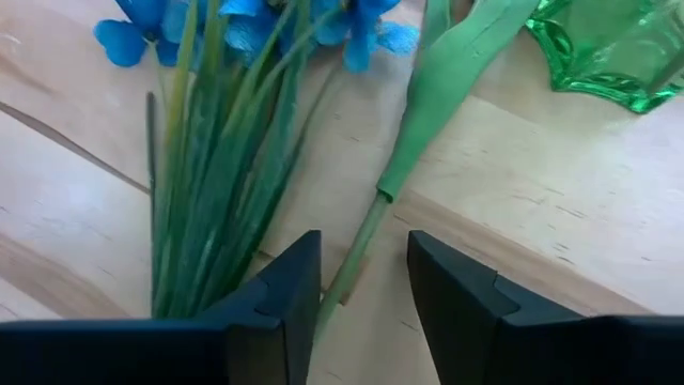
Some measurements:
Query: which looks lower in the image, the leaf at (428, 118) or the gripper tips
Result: the gripper tips
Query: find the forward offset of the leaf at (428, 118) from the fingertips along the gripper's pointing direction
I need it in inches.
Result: 0.6 in
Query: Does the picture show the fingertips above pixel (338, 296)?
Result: yes
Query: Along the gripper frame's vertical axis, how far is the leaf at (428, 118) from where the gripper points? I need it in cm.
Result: 3.8 cm up
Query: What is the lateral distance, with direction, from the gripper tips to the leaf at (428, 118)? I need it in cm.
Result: 1.7 cm to the right
